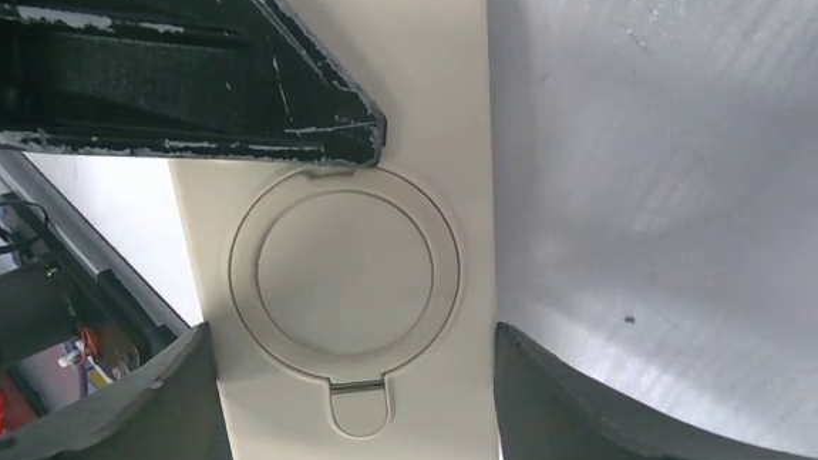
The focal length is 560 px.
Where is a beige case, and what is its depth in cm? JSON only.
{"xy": [344, 284], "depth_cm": 13.4}
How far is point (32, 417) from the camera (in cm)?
62.0
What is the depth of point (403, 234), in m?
0.131
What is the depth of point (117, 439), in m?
0.081
